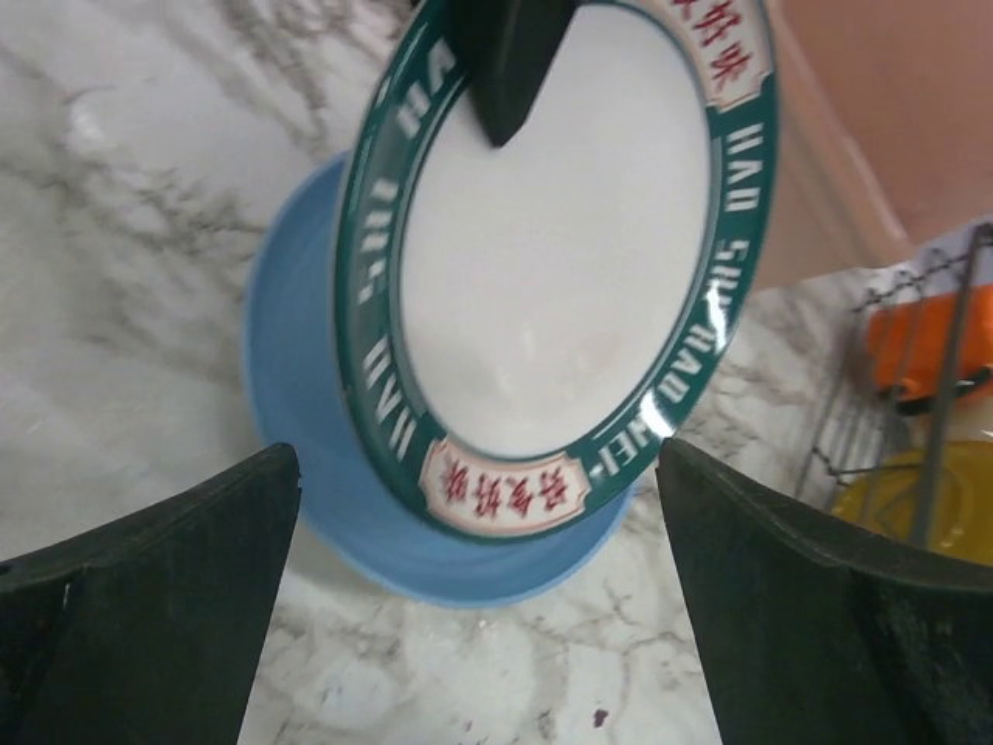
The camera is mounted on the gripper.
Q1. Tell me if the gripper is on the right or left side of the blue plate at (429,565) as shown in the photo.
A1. Right

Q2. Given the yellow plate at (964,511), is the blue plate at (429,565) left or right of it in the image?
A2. Left

